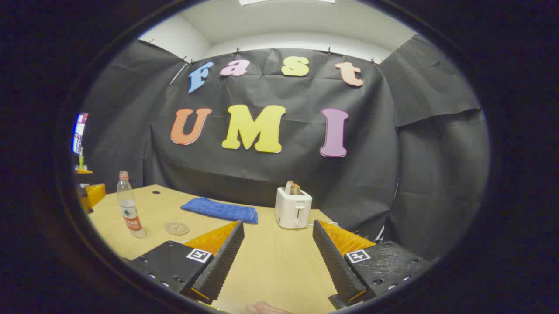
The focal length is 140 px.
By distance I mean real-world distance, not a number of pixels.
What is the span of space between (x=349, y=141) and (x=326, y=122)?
179mm

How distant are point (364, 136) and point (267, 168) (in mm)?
604

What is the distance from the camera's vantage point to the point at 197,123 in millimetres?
774

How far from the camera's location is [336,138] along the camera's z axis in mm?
740

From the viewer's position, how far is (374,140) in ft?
2.286

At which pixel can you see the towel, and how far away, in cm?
[220, 210], 58.8 cm

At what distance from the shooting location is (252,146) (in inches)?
30.67

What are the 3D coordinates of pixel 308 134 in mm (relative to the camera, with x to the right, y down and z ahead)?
(153, -156, 766)

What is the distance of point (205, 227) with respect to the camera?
423 millimetres

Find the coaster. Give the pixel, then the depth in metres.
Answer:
(177,228), 0.329 metres

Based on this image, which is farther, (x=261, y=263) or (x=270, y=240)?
(x=270, y=240)

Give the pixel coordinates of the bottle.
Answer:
(130, 205)

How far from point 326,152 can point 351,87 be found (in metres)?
0.561

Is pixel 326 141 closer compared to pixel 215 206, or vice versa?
pixel 215 206

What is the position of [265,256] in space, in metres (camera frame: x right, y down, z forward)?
(-0.044, 0.320, 0.315)

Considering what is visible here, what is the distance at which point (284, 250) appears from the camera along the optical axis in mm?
359

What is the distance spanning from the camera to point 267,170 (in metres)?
0.769

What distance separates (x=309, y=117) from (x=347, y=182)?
478mm

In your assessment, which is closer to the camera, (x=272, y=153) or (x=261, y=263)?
(x=261, y=263)

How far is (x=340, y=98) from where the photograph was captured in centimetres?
75.4
